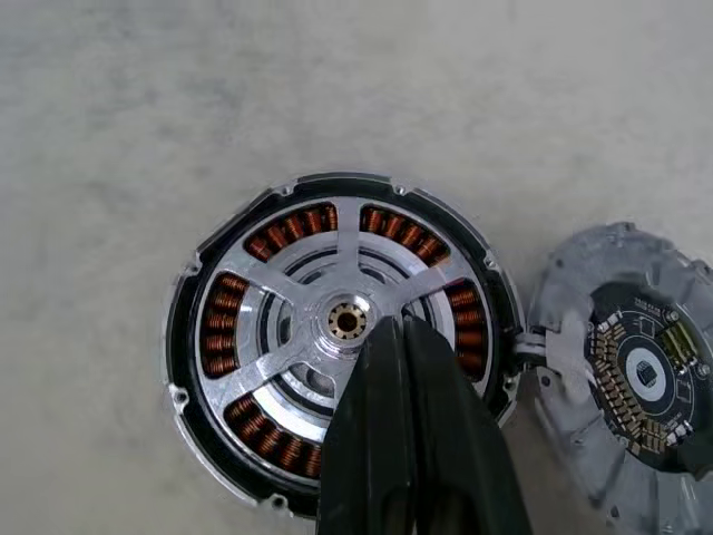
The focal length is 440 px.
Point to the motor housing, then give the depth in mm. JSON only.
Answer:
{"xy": [189, 422], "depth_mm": 97}

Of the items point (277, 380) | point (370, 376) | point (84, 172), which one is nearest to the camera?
point (370, 376)

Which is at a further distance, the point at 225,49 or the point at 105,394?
the point at 225,49

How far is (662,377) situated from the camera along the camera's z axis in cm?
11.7

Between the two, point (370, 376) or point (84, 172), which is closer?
point (370, 376)

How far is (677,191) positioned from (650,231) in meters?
0.025

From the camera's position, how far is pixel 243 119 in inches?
6.46

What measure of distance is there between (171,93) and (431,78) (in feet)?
0.341

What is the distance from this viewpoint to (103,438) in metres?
0.114

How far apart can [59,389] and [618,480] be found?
0.472 ft

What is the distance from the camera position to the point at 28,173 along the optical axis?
144 mm

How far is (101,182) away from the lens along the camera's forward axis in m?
0.146

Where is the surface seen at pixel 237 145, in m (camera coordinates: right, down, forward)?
(-0.041, -0.044, 0.158)

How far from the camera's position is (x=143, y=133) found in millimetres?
156

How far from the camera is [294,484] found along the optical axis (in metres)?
0.093

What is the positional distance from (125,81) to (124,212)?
58 mm

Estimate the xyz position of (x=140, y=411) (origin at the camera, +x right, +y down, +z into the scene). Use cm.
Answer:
(-5.7, 3.9, 11.8)

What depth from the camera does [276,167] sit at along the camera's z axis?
0.510 ft
